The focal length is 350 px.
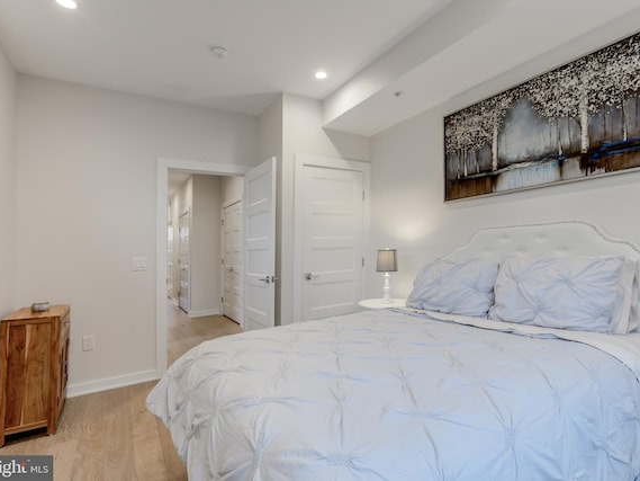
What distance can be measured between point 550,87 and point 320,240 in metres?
2.21

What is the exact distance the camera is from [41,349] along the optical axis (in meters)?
2.40

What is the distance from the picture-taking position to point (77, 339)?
315 centimetres

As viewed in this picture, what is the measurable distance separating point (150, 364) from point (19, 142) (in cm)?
218

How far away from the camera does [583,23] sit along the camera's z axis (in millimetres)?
1906

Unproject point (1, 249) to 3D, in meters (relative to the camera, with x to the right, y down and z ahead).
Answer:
(-2.22, 0.06, 2.57)

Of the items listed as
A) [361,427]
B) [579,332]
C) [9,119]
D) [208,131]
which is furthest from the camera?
[208,131]

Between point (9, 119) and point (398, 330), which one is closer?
point (398, 330)

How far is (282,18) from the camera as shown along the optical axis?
89.9 inches

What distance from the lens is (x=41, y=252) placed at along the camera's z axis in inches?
119

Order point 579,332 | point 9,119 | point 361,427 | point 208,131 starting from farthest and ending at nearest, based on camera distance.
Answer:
point 208,131, point 9,119, point 579,332, point 361,427

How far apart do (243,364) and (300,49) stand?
227 cm

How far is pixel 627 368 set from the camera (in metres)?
1.37

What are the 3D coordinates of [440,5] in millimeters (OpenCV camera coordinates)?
(731, -1423, 2104)

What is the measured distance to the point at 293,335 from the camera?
5.86ft

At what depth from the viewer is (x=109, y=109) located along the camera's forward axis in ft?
10.8

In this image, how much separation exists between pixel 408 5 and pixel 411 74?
18.0 inches

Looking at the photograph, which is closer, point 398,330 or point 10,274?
point 398,330

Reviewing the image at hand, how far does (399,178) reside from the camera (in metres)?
3.45

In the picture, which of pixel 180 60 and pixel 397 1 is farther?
pixel 180 60

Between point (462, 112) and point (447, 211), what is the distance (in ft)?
2.61

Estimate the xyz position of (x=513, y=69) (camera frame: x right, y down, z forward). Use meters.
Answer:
(1.35, -1.19, 2.40)

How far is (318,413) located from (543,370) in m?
0.85
